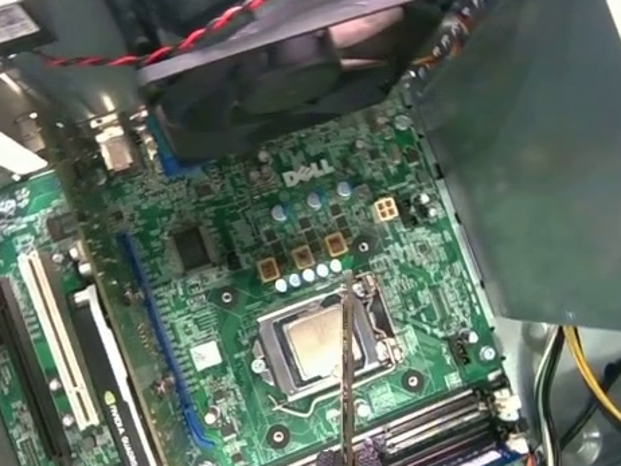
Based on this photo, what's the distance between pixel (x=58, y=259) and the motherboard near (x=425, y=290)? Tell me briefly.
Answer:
approx 184 mm
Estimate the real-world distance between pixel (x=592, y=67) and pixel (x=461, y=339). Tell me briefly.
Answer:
Just about 153 mm.
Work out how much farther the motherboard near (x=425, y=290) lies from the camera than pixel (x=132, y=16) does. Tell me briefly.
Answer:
The motherboard near (x=425, y=290) sits 142 mm further back.
